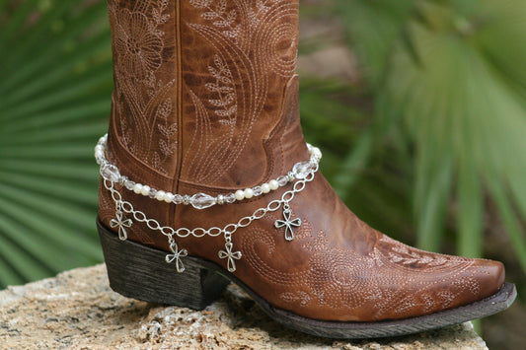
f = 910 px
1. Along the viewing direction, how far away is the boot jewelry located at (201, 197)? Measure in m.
0.588 m
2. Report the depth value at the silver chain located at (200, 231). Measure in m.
0.595 m
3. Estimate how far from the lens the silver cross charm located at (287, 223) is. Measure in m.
0.589 m
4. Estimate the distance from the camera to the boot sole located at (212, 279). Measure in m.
0.629 m
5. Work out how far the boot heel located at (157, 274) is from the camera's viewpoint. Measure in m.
0.613 m
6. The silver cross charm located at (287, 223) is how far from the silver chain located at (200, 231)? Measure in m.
0.057 m
